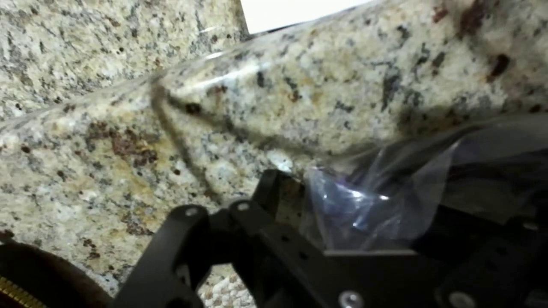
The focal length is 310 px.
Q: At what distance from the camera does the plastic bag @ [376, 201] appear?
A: Looks like 149 mm.
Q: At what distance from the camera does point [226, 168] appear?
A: Looks like 164 mm.
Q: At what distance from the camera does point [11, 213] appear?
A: Looks like 189 mm.
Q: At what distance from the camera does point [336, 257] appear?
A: Looks like 95 mm.
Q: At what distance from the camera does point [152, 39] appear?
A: Looks like 251 mm.
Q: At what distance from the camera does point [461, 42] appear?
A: Looks like 127 mm.
